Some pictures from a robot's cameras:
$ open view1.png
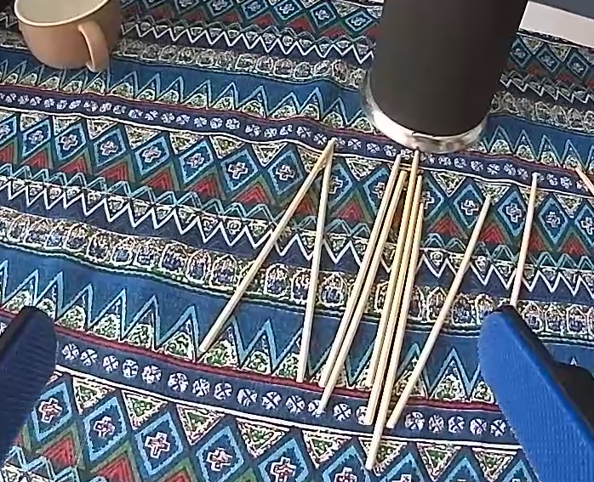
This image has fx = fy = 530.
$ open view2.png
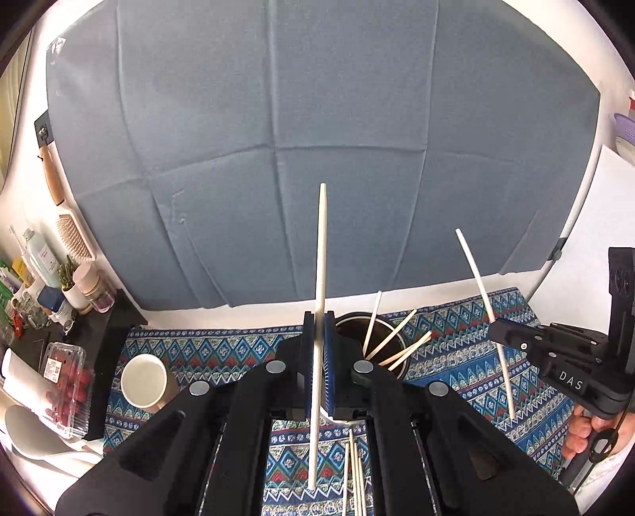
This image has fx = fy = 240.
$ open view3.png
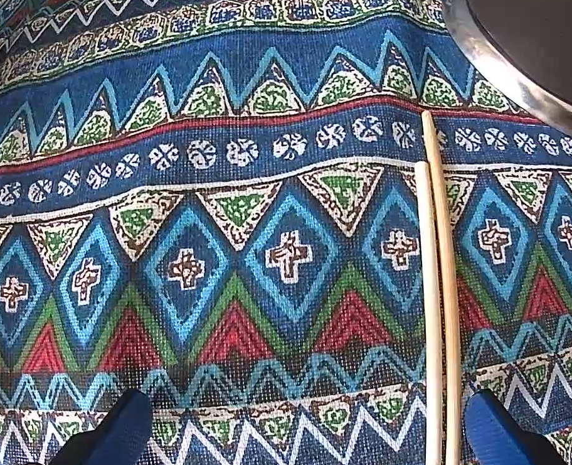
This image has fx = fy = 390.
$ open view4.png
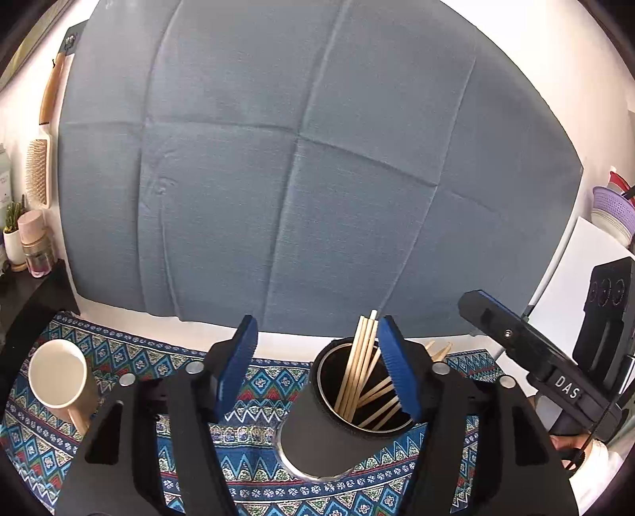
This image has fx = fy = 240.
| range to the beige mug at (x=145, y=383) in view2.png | 0.295 m. |
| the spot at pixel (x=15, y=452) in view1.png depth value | 0.274 m. |
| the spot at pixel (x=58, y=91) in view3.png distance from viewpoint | 0.125 m. |
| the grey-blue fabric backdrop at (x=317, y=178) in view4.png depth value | 0.280 m. |
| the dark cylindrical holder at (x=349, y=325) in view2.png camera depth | 0.287 m. |
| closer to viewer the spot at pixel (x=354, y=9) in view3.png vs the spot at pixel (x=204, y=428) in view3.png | The spot at pixel (x=204, y=428) in view3.png. |
